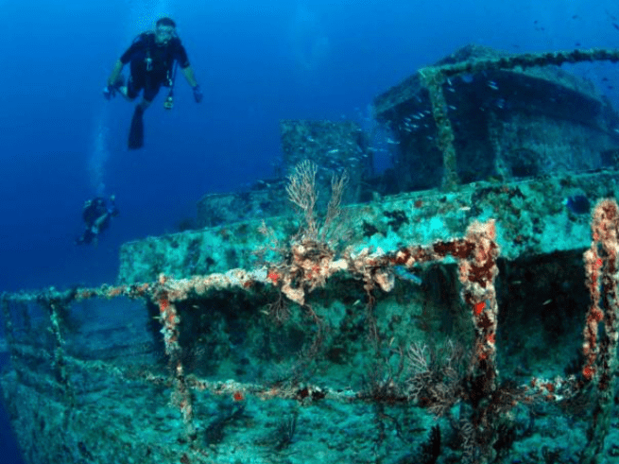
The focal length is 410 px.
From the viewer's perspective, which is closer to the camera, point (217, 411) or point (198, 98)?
point (217, 411)

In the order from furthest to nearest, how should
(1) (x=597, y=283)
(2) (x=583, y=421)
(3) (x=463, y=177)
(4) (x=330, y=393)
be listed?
(3) (x=463, y=177) → (2) (x=583, y=421) → (4) (x=330, y=393) → (1) (x=597, y=283)

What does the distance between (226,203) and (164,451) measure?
4.72 m

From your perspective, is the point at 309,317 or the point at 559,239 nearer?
the point at 559,239

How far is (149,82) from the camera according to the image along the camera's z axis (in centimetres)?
871

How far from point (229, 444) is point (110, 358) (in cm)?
385

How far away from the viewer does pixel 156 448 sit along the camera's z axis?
2.86 metres

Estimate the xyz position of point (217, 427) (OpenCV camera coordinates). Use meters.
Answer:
(-0.69, 1.47, 3.15)

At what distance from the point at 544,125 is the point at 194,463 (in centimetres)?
645

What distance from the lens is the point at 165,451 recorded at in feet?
9.15

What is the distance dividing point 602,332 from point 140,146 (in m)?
9.53

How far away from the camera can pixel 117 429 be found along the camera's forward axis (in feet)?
10.6

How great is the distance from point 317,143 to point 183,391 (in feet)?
21.2

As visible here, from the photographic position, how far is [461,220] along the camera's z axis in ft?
9.93

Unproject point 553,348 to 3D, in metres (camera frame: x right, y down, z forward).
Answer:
(2.02, 0.96, 3.36)

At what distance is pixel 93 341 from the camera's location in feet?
24.7

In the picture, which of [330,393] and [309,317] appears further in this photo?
[309,317]

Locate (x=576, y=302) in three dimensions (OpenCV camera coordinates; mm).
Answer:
(2234, 594, 3392)

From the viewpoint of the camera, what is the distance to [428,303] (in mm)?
3662

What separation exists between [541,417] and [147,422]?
291cm

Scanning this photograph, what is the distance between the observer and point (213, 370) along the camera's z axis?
426 centimetres

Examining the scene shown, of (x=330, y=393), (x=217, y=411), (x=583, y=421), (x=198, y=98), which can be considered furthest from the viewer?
(x=198, y=98)

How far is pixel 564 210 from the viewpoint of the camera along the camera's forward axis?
2.89m
